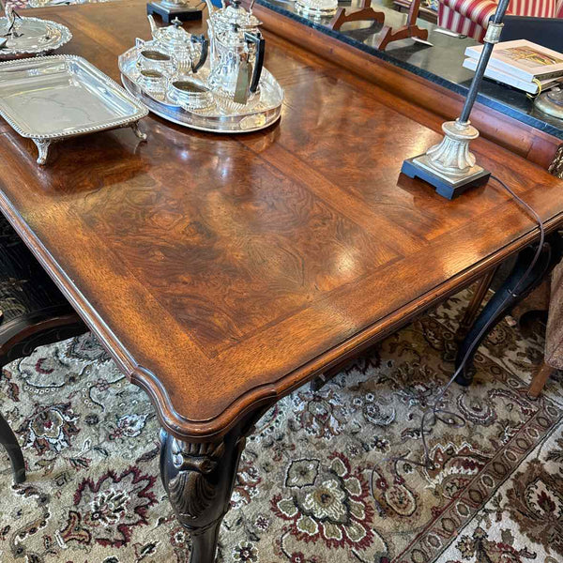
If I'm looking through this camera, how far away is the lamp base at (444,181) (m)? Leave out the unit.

2.03

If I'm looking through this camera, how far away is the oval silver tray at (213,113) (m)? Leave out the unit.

2.19

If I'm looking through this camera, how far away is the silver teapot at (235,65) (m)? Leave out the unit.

2.22

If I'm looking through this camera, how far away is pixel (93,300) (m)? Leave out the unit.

1.66

